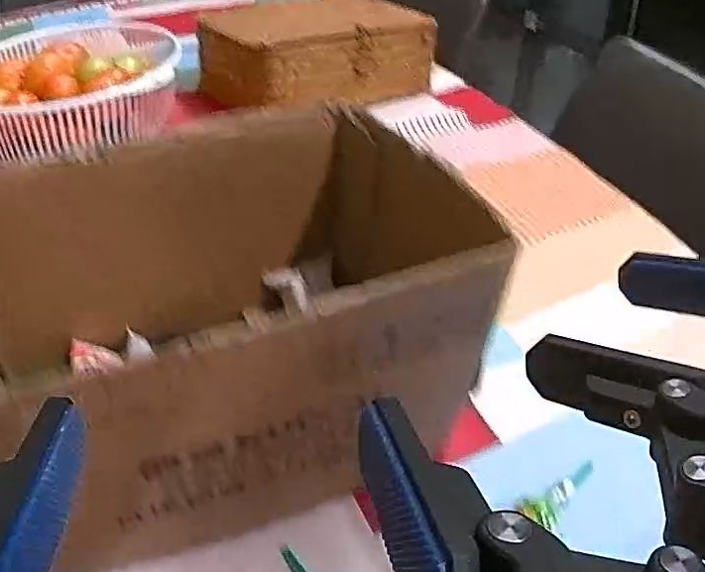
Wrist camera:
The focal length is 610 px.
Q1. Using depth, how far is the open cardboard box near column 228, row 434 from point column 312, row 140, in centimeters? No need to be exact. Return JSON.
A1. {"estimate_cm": 18}

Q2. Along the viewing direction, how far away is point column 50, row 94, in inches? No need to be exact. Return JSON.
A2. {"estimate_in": 20}

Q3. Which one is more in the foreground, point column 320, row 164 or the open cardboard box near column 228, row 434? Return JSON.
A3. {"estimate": "open cardboard box near column 228, row 434"}

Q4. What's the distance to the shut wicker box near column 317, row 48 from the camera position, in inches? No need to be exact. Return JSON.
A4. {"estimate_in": 23}

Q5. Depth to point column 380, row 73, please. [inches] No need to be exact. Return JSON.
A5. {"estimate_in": 26}

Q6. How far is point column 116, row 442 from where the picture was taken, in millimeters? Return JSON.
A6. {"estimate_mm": 191}

